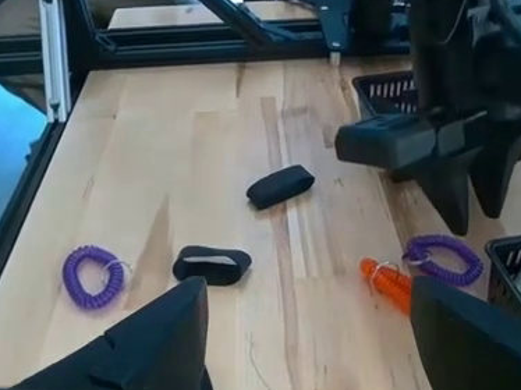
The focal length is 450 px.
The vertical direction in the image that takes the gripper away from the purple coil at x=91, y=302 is up.
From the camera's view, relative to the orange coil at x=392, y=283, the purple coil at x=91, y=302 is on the left.
